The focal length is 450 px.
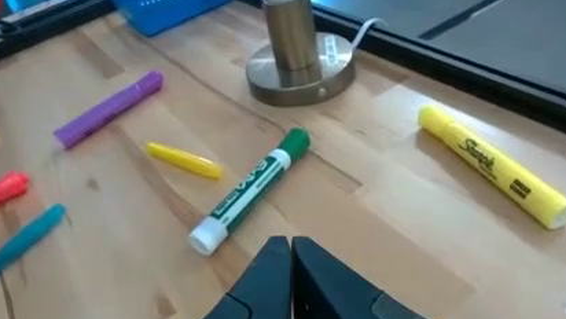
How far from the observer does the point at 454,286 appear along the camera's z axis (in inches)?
9.41

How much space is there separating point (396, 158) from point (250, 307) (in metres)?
0.267

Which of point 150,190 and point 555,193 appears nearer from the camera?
point 555,193

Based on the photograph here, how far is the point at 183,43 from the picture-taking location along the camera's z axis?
0.528 metres

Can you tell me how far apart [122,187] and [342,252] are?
18.0 centimetres

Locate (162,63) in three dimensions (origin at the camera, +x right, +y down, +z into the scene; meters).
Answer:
(-0.134, -0.106, 0.496)

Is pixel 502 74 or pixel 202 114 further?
pixel 202 114

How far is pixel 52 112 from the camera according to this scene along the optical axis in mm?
455

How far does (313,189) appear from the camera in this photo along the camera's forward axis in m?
0.310

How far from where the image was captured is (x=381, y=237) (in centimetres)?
27.0

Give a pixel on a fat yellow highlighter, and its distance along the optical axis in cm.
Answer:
(499, 169), 27.7 cm

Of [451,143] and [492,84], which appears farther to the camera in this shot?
[492,84]

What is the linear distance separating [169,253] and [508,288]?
0.644ft

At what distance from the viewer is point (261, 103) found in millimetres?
399

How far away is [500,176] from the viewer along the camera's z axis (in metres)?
0.275

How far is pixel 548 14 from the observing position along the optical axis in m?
2.183

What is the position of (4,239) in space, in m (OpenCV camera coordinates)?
(-0.207, 0.060, 0.316)

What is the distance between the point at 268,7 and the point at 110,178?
188mm

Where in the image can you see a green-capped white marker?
(250, 193)
